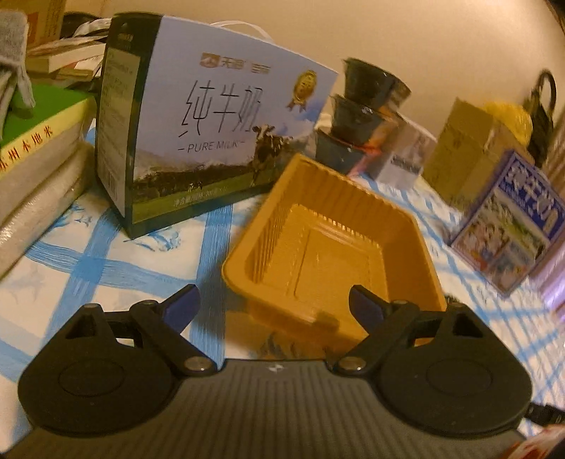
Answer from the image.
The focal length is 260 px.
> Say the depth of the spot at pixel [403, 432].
3.4 cm
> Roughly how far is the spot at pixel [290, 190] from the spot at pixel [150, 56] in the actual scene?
21.9 cm
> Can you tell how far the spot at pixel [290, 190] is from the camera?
31.6 cm
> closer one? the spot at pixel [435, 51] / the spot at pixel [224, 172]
the spot at pixel [224, 172]
